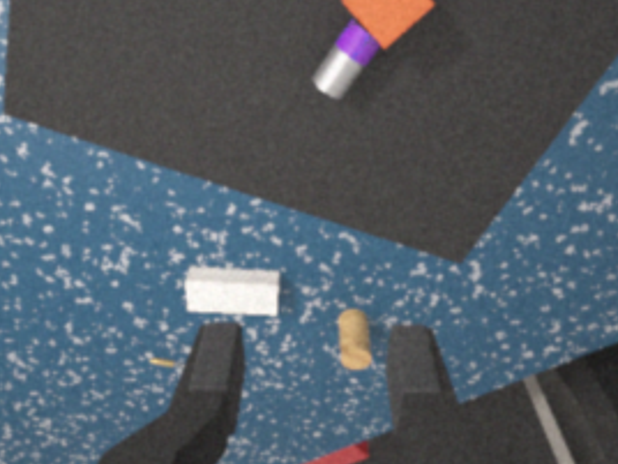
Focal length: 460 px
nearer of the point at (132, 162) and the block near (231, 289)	The point at (132, 162)
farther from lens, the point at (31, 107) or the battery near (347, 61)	The point at (31, 107)
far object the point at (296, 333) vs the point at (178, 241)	The point at (296, 333)
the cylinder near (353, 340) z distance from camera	46.0 centimetres
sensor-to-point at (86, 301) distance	48.8 centimetres
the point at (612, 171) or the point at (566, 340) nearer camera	The point at (612, 171)
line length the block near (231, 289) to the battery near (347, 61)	24.3 centimetres
